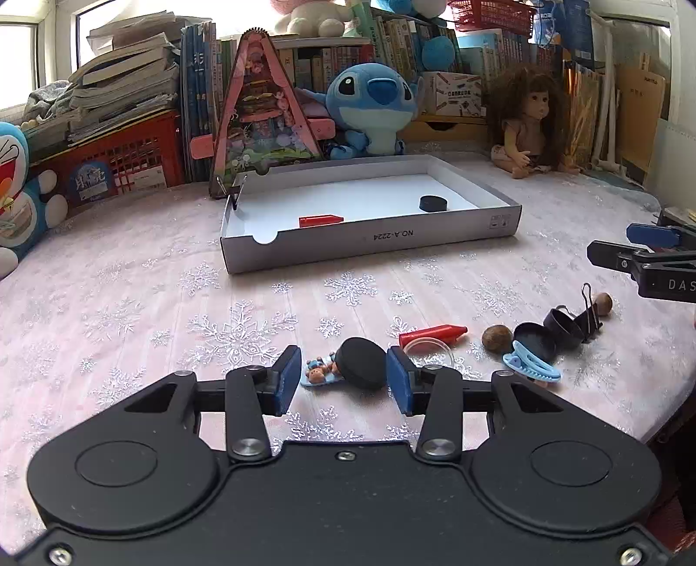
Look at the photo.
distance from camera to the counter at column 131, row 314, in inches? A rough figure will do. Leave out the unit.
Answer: 9
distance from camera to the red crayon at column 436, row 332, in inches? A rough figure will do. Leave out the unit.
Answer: 8
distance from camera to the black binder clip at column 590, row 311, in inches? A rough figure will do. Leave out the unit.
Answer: 8
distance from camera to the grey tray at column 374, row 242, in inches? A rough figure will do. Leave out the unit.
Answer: 11
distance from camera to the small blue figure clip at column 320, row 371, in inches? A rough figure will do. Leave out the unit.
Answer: 7
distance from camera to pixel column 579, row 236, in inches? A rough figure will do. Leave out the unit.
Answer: 13
